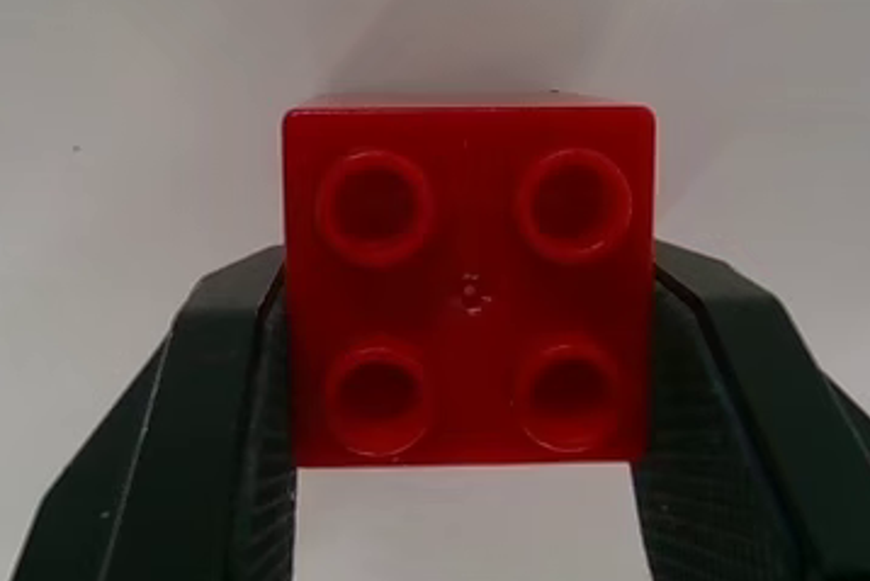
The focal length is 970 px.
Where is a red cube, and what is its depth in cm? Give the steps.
Position in the image: (470, 285)
Edges: (287, 287), (651, 281)
Size in pixels = √((651 - 287)² + (287 - 281)²) = 364 px
Actual size ≈ 3.1 cm
Distance = focal length · actual size / size in pixels = 970 · 3.1 / 364 = 8.3 cm
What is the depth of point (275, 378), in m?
0.076
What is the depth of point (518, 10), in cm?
12.4
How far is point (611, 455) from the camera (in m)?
0.084
